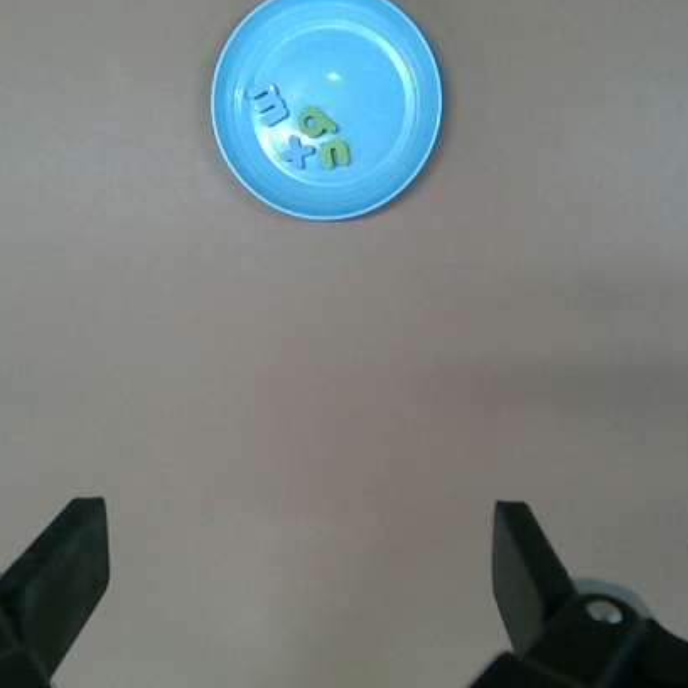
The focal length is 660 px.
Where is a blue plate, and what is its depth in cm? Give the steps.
Position in the image: (326, 85)
Opposite edges: (211, 101), (440, 101)
Span in pixels = 440 - 211 = 229 px
Physical span: about 19.9 cm
Distance from the camera = focal length * physical span / span in pixels = 660 * 19.9 / 229 = 57.4 cm
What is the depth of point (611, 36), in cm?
56.5
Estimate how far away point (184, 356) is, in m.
0.619
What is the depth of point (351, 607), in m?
0.638
